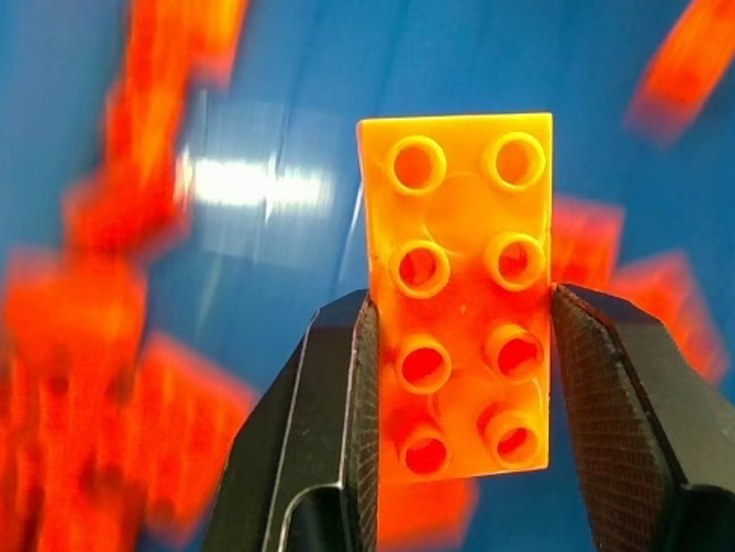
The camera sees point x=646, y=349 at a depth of 7.0 cm.
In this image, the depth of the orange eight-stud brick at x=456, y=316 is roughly 9.5 cm.
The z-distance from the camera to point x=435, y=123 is 9.0 cm.
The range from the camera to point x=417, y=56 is 19.0 cm.
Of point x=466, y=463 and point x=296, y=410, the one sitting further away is point x=466, y=463.
